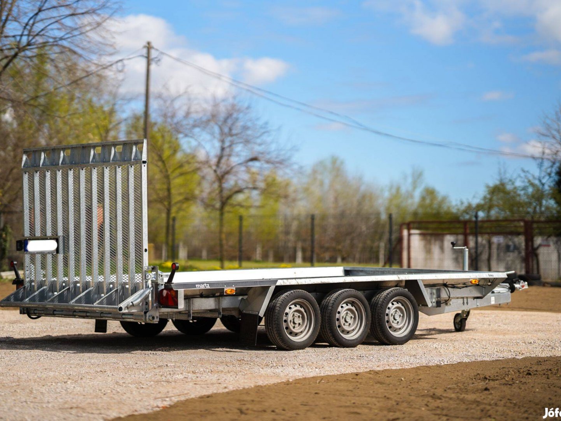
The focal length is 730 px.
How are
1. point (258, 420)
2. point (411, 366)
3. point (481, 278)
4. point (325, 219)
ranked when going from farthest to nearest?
point (325, 219)
point (481, 278)
point (411, 366)
point (258, 420)

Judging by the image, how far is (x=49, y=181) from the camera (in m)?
10.1

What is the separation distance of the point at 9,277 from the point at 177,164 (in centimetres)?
1376

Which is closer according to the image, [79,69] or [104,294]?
[104,294]

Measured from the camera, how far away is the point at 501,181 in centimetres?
3956

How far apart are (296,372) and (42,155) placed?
4.93 meters

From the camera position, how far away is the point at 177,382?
23.6ft

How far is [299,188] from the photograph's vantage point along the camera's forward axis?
61963mm

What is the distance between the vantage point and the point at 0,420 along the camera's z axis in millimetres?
5657

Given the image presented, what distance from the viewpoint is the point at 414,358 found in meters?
9.14

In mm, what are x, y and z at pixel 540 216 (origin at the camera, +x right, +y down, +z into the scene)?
(12043, 297, 33714)

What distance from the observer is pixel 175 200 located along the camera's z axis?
39.8m

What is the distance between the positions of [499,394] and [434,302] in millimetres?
4803

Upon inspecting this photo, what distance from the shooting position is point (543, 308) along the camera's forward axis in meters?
17.3

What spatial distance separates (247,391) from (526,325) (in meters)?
8.40

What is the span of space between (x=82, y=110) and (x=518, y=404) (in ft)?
93.1

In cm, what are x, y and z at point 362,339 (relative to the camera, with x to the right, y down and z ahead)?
(114, 180, 1015)

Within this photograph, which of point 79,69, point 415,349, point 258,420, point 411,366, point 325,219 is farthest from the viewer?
point 325,219

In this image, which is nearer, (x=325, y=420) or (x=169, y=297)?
(x=325, y=420)

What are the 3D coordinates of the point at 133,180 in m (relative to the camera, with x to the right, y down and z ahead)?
(-1.86, -0.38, 9.17)

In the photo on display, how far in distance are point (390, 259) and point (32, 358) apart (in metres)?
17.8

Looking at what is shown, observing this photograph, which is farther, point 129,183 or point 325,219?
point 325,219

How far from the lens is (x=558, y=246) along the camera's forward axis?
86.8ft
